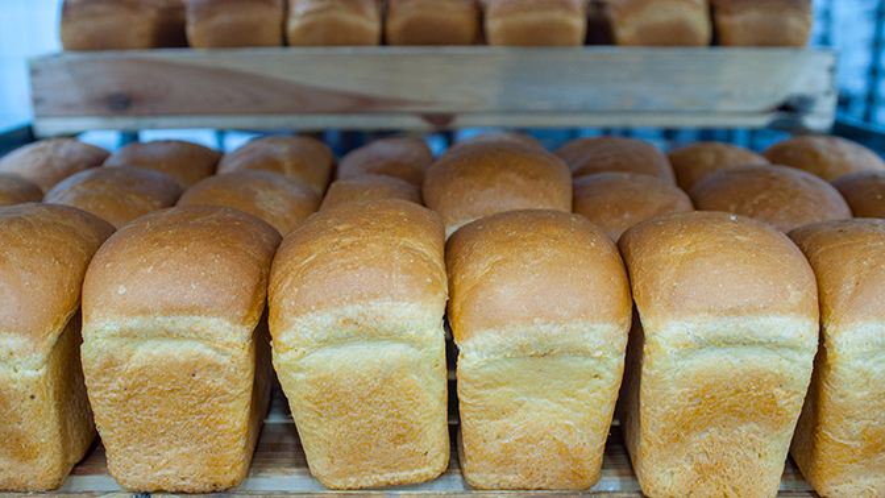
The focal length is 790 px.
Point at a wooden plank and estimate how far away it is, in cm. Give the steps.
Position in the image: (432, 87)
Edge pixels: (37, 94), (834, 87)
Apparent size = sqrt((834 - 37)**2 + (94 - 87)**2) = 797 px
Physical size ~ 77.3 cm
Depth = focal length * physical size / apparent size = 790 * 77.3 / 797 = 76.6 cm
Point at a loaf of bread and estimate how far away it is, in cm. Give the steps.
Position in the image: (364, 343)
Edge pixels: (356, 203), (374, 485)
Apparent size = sqrt((374 - 356)**2 + (485 - 203)**2) = 283 px
Physical size ~ 15.7 cm
Depth = focal length * physical size / apparent size = 790 * 15.7 / 283 = 43.8 cm
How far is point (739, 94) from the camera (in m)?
0.773
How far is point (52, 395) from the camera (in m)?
0.442
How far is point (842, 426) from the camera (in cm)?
44.1
